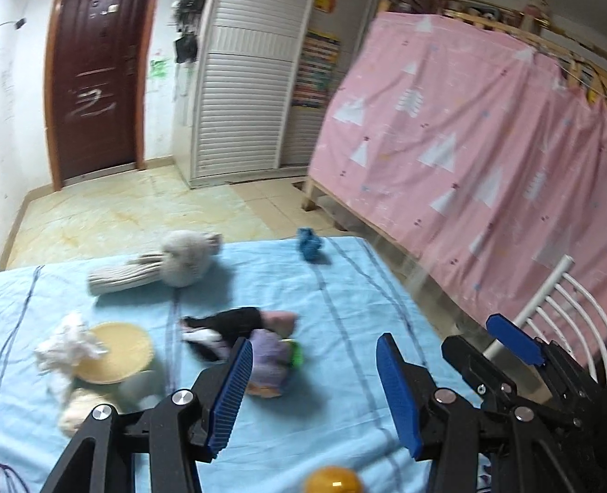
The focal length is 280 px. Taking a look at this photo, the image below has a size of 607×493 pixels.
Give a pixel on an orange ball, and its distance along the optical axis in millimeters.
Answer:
[334, 490], 127 millimeters

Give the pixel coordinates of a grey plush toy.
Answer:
[163, 268]

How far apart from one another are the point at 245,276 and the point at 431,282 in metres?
1.222

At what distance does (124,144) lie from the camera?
200.2 cm

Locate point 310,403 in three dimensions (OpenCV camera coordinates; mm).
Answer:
(5, 129, 209)

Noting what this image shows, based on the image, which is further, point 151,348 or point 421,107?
point 421,107

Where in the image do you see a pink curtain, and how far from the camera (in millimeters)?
(495, 153), 1031 millimeters

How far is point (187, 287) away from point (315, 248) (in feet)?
0.532

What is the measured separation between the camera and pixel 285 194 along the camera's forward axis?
219.8cm

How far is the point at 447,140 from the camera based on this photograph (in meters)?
1.208

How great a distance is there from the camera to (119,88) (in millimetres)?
1703

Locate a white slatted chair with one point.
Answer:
(560, 309)

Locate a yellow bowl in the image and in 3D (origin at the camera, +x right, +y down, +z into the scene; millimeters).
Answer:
(115, 351), at (-154, 80, 181)

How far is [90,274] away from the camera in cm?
23.2

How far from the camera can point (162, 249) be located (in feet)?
0.867

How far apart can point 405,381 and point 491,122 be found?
140.5 centimetres

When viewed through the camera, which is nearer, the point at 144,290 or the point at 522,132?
the point at 144,290

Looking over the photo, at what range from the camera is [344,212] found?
1.829 meters

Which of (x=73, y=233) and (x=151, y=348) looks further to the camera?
(x=73, y=233)

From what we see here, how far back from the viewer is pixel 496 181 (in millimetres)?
1039

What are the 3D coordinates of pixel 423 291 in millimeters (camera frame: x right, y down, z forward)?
(616, 225, 1352)

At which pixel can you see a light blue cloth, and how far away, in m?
(334,420), 0.198 m

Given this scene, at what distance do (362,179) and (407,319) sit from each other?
1361mm
